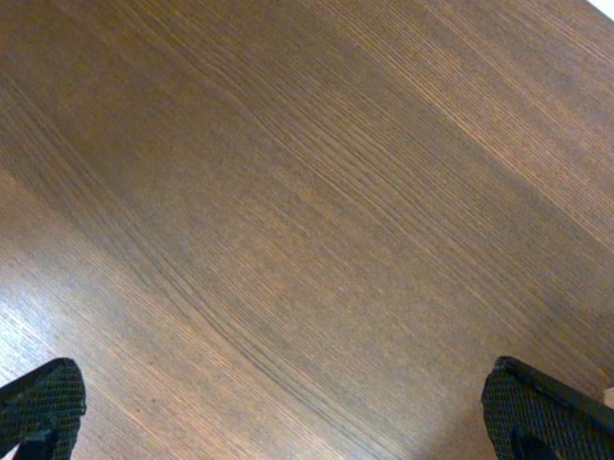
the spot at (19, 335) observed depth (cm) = 36.0
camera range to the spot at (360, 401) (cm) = 35.9
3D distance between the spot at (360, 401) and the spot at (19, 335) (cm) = 30.8
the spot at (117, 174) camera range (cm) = 35.8
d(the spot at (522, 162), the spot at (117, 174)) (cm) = 34.9
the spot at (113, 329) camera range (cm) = 35.9
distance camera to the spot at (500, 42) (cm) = 35.6
